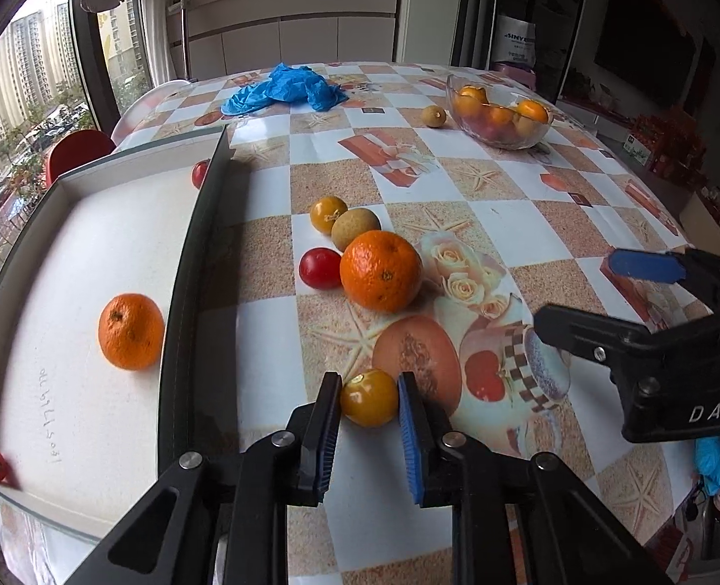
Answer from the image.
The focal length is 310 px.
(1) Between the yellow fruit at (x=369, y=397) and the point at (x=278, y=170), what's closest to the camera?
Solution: the yellow fruit at (x=369, y=397)
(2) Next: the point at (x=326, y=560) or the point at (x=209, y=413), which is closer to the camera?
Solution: the point at (x=326, y=560)
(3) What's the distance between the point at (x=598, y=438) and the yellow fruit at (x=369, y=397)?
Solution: 12.3 centimeters
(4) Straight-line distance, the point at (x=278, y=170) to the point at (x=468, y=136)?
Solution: 20.1 centimeters
